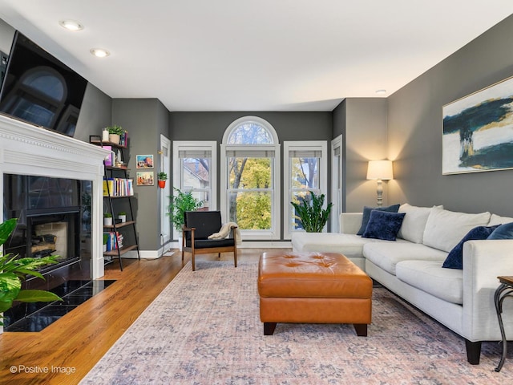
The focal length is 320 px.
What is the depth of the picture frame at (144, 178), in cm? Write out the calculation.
Edge pixels: (135, 178), (154, 178)
True span ≈ 29.5 cm
Span in the image = 154 - 135 = 19 px
Depth = focal length × true span / span in the image = 320 × 29.5 / 19 = 496.8 cm
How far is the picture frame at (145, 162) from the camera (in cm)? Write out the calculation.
Edge pixels: (135, 161), (153, 161)
True span ≈ 28.7 cm
Span in the image = 153 - 135 = 18 px
Depth = focal length × true span / span in the image = 320 × 28.7 / 18 = 510.2 cm
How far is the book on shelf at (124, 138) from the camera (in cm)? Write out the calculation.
Edge pixels: (125, 130), (124, 147)
True span ≈ 24.8 cm
Span in the image = √((125 - 124)² + (147 - 130)²) = 17 px
Depth = focal length × true span / span in the image = 320 × 24.8 / 17 = 466.8 cm
